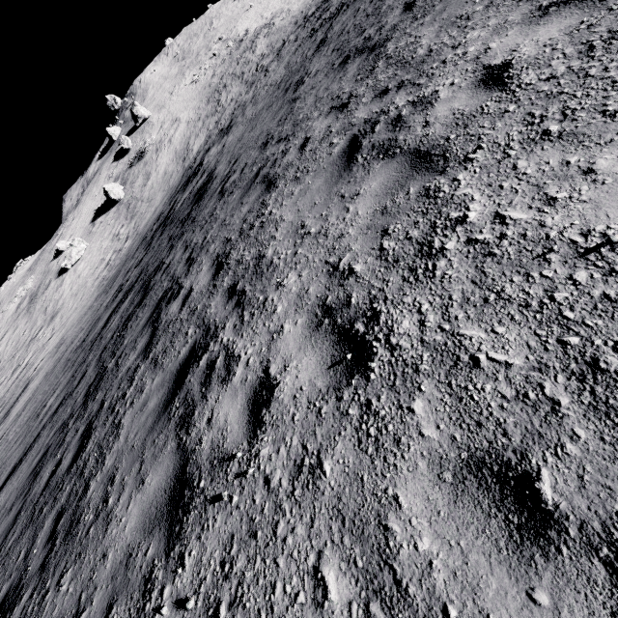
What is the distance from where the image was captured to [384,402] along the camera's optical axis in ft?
6.64

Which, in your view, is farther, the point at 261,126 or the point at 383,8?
the point at 261,126

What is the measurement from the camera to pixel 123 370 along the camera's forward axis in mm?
6527

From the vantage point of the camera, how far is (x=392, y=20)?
24.2ft

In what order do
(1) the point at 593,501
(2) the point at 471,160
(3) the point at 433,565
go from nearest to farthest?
(1) the point at 593,501 → (3) the point at 433,565 → (2) the point at 471,160

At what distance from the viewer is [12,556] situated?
4.88 m

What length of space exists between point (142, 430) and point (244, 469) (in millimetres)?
2407

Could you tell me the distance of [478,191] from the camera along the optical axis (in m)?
2.51

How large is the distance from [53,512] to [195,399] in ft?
11.3

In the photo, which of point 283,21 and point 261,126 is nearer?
point 261,126

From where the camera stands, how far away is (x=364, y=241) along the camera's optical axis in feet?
10.4

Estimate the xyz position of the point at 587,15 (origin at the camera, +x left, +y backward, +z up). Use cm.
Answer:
(-257, -286, 271)

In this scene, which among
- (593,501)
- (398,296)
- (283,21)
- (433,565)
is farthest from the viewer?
(283,21)

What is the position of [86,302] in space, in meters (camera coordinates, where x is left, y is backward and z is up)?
(19.28, -26.77, 0.54)

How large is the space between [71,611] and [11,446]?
12560mm

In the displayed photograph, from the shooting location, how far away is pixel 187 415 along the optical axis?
11.7ft

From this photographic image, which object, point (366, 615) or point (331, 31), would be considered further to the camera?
point (331, 31)

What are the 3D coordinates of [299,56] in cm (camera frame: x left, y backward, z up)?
(48, -1633, 1334)

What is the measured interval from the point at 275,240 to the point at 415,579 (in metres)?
4.11

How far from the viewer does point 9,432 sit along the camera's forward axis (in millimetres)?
14445

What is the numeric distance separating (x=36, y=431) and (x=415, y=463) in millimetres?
12519

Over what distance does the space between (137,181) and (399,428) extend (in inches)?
1766

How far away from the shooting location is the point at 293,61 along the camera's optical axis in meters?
17.3
